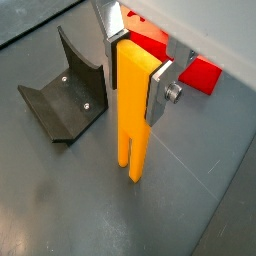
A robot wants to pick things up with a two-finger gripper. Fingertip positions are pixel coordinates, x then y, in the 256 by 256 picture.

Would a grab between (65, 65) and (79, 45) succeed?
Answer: Yes

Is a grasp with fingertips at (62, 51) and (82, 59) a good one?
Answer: No

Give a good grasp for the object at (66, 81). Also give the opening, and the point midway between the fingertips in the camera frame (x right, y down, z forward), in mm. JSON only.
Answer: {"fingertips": [[64, 64], [82, 50]], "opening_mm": 42, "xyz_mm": [-97, -102, 294]}

